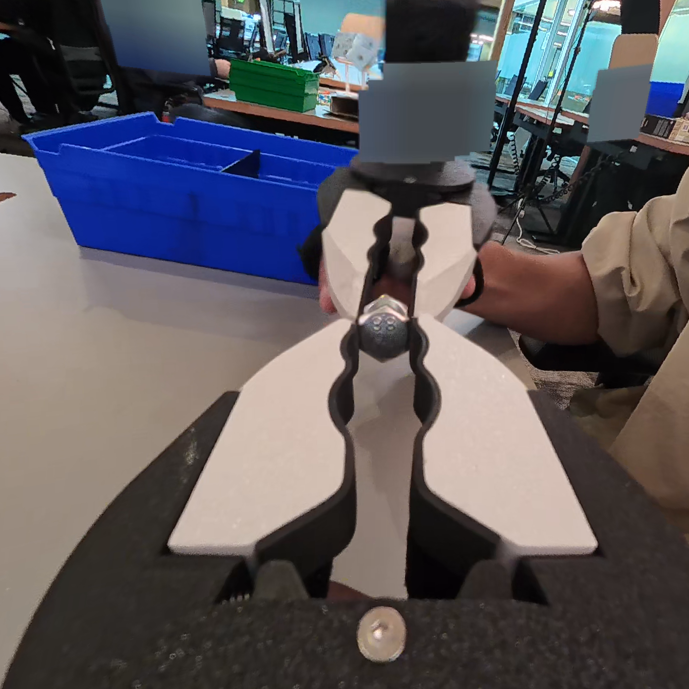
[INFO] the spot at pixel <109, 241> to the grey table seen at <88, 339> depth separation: 11.2 centimeters
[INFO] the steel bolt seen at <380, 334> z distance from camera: 12.8 centimeters
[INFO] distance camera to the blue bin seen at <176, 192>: 39.4 centimeters
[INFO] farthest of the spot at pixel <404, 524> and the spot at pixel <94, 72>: The spot at pixel <94, 72>
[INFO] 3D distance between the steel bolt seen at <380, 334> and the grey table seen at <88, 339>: 28.9 centimeters
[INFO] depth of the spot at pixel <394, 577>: 19.9 centimeters
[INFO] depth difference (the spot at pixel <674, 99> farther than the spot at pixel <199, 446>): 186.4 centimeters
